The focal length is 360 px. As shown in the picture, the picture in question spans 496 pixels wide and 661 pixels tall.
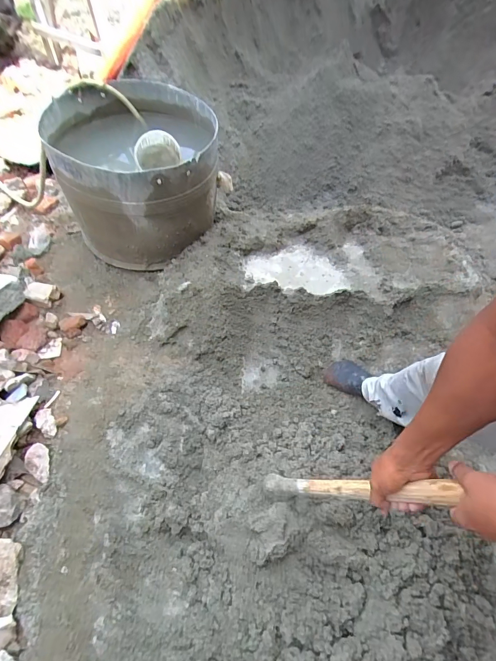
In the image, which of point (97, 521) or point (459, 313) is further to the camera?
point (459, 313)

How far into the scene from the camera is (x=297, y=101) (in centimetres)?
151.8

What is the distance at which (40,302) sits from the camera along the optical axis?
121.2cm

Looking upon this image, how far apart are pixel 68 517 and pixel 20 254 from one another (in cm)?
92.4

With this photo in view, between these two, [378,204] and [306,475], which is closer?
[306,475]

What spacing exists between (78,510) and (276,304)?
819mm

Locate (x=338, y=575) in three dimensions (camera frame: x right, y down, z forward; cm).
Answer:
(20.8, 56.3, 81.9)

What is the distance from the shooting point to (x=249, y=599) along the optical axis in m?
0.794

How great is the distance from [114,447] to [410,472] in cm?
80.8

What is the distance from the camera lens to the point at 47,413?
1022 mm

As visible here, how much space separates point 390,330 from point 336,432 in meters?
0.398

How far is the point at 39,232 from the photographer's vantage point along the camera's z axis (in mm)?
1367

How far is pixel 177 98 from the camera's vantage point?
1243mm

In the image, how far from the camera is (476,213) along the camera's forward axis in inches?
58.78

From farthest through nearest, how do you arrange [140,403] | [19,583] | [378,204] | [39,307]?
[378,204] > [39,307] > [140,403] > [19,583]

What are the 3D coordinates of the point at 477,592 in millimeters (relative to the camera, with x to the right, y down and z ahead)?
(522, 595, 810)

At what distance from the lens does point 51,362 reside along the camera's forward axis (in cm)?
112.5

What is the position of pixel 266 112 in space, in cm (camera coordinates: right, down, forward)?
(8.3, -97.3, 159.2)

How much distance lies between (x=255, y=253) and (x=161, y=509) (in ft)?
2.870

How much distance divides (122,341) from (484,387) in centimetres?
105.6

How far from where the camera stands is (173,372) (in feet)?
3.796

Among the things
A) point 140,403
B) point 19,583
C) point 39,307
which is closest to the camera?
point 19,583

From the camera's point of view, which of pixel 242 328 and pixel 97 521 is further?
pixel 242 328
